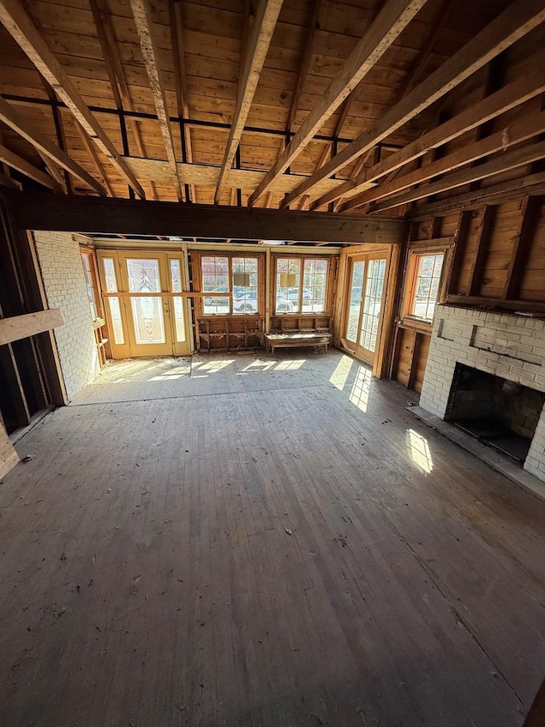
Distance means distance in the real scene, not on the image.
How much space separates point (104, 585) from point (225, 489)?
1.09 metres

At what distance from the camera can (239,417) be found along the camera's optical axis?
406 centimetres

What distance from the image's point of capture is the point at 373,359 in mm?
6264

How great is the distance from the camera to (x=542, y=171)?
2790 millimetres

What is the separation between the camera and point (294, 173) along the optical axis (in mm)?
3157

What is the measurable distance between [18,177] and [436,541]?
18.2ft

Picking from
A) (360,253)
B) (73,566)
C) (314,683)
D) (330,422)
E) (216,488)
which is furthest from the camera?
(360,253)

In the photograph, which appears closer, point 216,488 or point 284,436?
point 216,488

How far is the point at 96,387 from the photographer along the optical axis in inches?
198

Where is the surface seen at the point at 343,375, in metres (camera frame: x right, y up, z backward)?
(1.39, -0.24, -5.73)

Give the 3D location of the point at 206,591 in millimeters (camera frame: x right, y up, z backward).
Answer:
(-420, -1442, -1860)

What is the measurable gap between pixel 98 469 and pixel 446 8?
463 centimetres

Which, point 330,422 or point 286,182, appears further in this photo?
point 330,422

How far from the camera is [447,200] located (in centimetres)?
385

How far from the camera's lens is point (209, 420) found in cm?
398

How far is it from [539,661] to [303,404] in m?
3.24

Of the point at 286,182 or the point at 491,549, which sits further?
the point at 286,182

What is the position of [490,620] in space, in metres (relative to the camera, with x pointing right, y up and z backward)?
(1.28, -1.50, -1.72)

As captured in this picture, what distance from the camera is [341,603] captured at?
1.79 m

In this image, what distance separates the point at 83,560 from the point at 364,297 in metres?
6.24

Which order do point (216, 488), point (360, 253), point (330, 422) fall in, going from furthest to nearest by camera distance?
point (360, 253)
point (330, 422)
point (216, 488)

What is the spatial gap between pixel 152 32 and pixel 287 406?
3.84 meters

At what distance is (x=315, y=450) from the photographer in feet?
11.0
